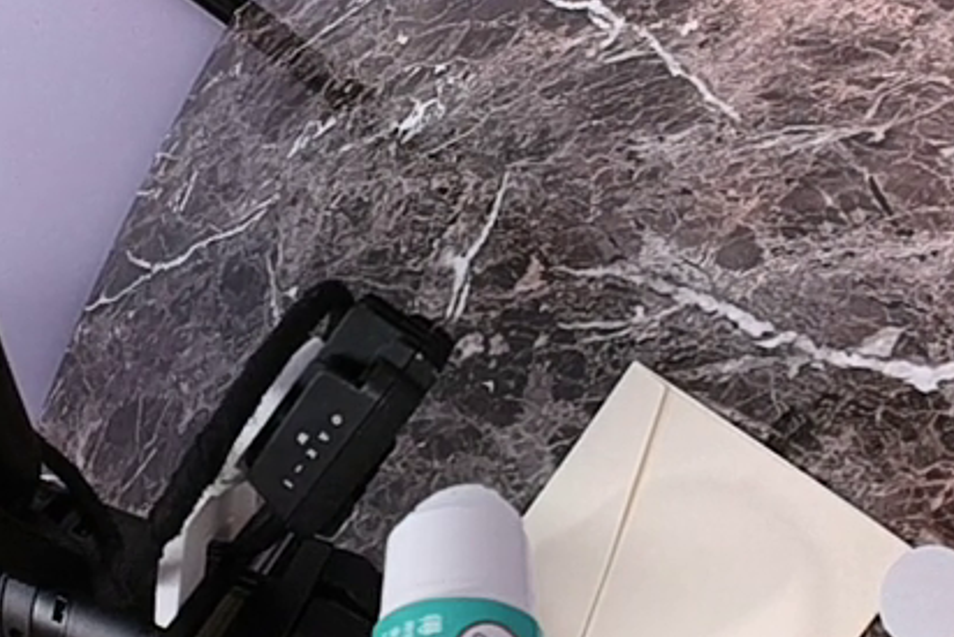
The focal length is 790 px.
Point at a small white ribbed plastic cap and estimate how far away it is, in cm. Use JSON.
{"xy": [461, 545], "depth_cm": 10.5}
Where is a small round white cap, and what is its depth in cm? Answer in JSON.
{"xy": [929, 587], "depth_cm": 14.6}
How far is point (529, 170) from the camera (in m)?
0.326
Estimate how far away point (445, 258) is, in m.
0.339
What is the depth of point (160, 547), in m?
0.193
